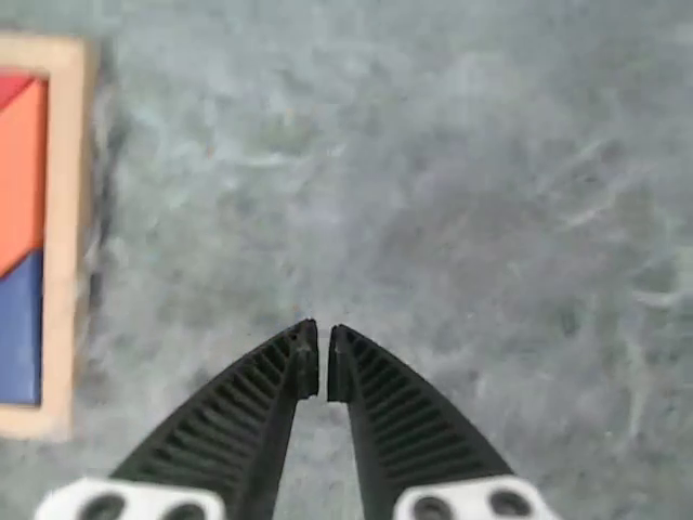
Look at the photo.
Operator: From the camera's point of view, which is nearer: the spot at 14,128 or the spot at 284,479?
Robot: spot at 14,128
Operator: Please report the distance between the lens and the spot at 441,36. Report lengths in centimetres. No need to be exact. Leave out the unit.
Robot: 15
Operator: Judging from the image, how far is the spot at 57,166 from the spot at 2,68 in centimetres? No need to be exact. Leave out the unit.
Robot: 3
Operator: what depth is the spot at 676,36 at
Report lengths in centimetres. No need to be exact. Leave out the unit.
Robot: 15
Operator: Quick one: depth of the spot at 2,68 in centimetres? No need to be exact. Leave out the unit.
Robot: 14
Operator: How far is the spot at 16,247 from where the picture was taken in centimetres? No need to be exact. Leave out the unit.
Robot: 15
Operator: Need depth of the spot at 57,166 from the camera. Report lengths in centimetres. No need to be exact. Leave out the unit.
Robot: 15
Operator: How far does the spot at 284,479 sit from the spot at 676,36 in centimetres? No need to be exact. Leave out the unit.
Robot: 19
